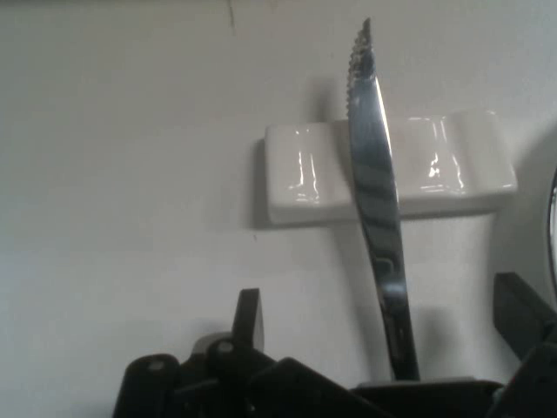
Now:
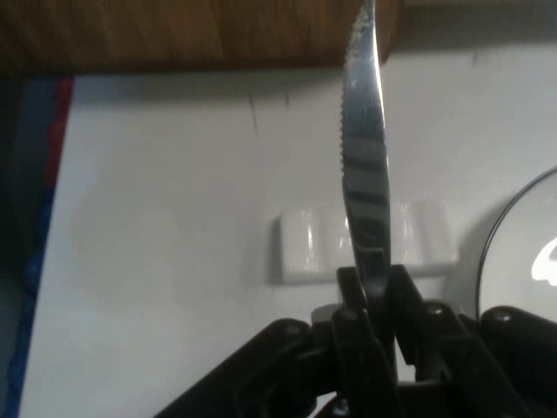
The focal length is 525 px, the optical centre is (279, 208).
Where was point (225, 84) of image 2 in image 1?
out of view
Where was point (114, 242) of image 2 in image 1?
[37, 171]
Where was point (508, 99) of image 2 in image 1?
out of view
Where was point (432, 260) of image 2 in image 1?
[479, 191]
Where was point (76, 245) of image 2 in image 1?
out of view
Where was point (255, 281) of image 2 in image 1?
[232, 223]
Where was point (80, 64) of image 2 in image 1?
out of view
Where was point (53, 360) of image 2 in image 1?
out of view
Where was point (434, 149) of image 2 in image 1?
[476, 46]
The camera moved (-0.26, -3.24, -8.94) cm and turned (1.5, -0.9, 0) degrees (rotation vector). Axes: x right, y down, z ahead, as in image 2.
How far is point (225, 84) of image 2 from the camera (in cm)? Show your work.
In image 1: out of view, so can't triangulate
Depth by eye ≈ 36.3 cm
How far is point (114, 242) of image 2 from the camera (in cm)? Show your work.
In image 1: (37, 171)
Lens distortion: small
Without the rotation = (37, 171) rotated by (-1.5, 0.9, 0) degrees = (47, 185)
Parallax in x = 47 − 114 = -67 px
Pixels from centre = 47 − 279 = -232 px
Depth = (focal length × move right − pixels from centre × move ahead) / parallax = (525 × (-0.26) − (-232) × (-8.94)) / (-67) = (-136.5 − 2074.08) / (-67) = -2210.58 / (-67) = 33.0 cm
